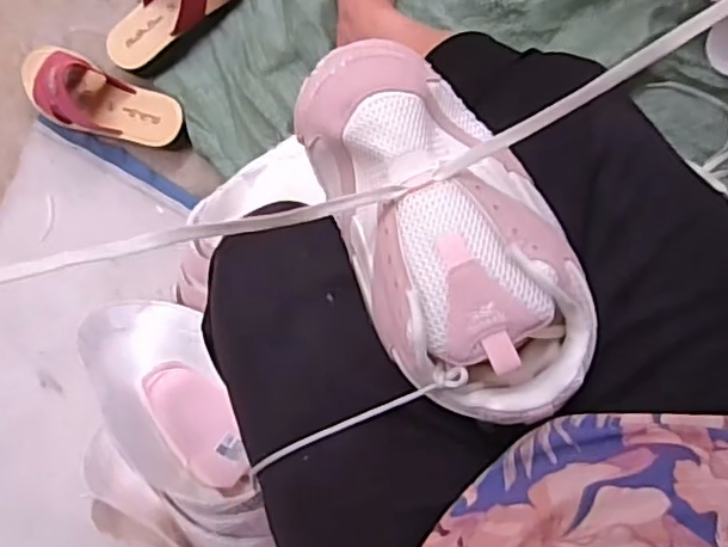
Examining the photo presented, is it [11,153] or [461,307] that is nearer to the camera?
[461,307]

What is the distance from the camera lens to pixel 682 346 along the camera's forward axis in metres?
0.415

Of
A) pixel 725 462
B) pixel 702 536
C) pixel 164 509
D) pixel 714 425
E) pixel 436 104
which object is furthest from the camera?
pixel 164 509

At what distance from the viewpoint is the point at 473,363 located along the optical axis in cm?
40.5

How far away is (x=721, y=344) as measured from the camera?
413 millimetres

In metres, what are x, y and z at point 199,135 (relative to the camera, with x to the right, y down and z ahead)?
(-0.194, -0.163, 0.838)

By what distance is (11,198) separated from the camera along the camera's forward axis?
899 mm

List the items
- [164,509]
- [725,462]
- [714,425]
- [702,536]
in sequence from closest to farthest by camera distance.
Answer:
[702,536]
[725,462]
[714,425]
[164,509]

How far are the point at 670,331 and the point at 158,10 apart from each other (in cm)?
70.7

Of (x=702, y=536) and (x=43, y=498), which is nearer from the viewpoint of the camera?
(x=702, y=536)

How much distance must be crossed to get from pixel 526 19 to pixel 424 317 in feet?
1.683

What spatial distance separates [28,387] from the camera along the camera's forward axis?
87.8cm

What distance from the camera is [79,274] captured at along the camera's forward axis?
2.878 ft

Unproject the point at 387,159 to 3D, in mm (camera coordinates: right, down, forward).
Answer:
(14, -68, 425)

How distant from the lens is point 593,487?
33.9 cm

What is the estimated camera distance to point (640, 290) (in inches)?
16.73

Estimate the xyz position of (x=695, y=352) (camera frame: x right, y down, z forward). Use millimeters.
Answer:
(193, 46, 414)

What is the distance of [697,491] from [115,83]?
78.5cm

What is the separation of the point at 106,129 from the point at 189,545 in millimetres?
513

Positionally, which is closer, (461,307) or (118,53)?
(461,307)

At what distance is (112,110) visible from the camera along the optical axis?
2.814ft

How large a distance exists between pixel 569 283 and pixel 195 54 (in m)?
0.626

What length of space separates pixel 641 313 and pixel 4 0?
34.72 inches
